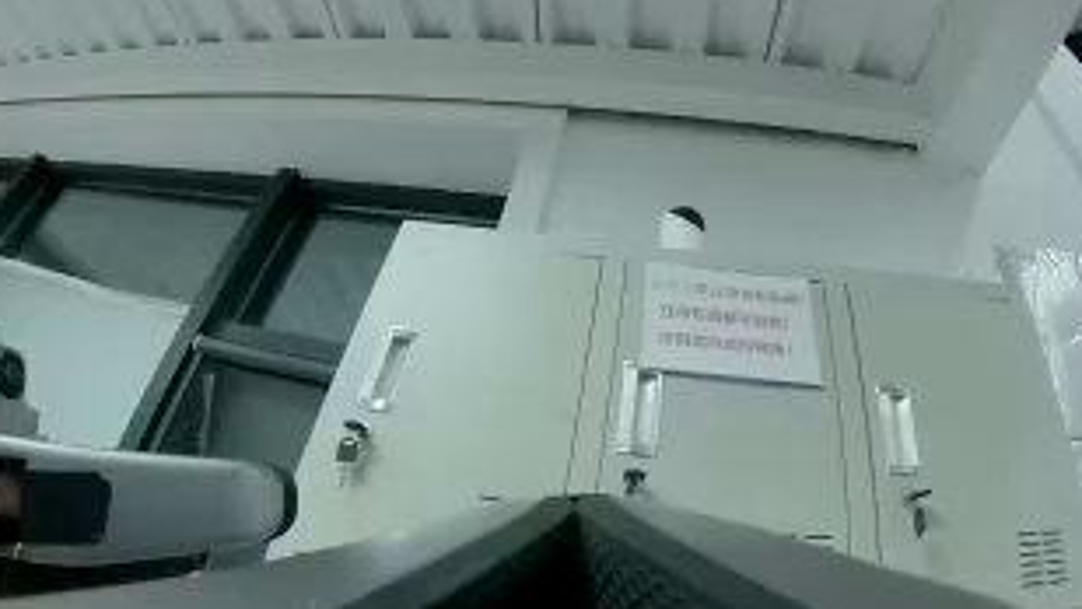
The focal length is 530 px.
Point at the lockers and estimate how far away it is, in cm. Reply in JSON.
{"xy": [737, 421], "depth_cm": 54.6}
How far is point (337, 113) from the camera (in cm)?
163.1
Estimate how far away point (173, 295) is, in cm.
167.9
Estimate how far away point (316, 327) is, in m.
1.553
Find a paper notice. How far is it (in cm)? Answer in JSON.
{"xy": [726, 323], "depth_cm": 62.1}
